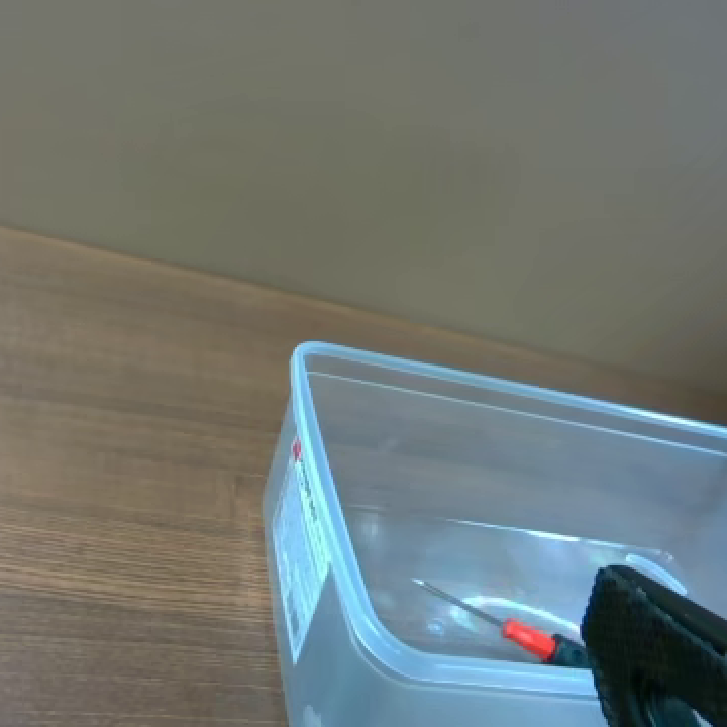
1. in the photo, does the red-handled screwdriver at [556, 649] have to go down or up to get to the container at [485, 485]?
up
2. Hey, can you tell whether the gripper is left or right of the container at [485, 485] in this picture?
left
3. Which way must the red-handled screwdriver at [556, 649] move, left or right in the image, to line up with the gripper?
left
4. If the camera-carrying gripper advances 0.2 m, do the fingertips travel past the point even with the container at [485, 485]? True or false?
false
